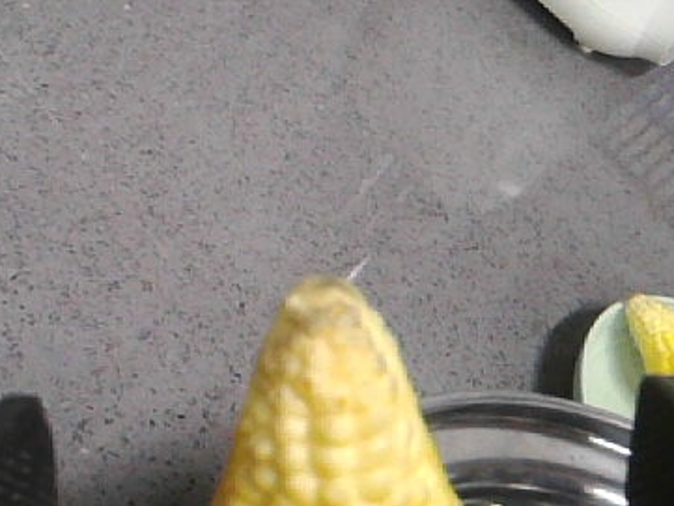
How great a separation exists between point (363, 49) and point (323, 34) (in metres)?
0.027

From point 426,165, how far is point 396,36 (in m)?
0.114

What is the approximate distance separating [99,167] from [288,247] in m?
0.089

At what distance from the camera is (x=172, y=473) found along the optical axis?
1.042ft

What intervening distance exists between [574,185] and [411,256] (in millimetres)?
169

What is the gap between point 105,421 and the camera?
0.316 m

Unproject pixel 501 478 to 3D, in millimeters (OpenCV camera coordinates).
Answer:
(38, 52, 216)

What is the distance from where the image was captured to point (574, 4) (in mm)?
645

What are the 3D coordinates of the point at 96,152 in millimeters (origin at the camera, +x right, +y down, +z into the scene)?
(-102, -43, 390)

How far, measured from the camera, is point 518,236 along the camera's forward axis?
50.5 centimetres

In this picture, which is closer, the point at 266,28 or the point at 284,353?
the point at 284,353

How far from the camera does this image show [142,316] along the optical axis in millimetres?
350

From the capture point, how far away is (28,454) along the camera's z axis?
0.110m

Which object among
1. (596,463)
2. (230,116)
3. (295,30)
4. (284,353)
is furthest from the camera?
(295,30)

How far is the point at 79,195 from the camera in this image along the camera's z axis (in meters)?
0.371

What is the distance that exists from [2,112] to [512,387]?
25.4 centimetres

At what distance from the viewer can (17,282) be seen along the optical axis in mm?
331

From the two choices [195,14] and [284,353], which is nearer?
[284,353]

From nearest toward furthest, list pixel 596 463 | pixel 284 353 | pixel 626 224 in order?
1. pixel 284 353
2. pixel 596 463
3. pixel 626 224

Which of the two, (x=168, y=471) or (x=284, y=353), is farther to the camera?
(x=168, y=471)

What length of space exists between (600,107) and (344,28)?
8.40 inches

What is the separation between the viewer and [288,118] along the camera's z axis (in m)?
0.470

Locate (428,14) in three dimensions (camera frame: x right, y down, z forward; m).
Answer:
(0.062, -0.161, 0.614)
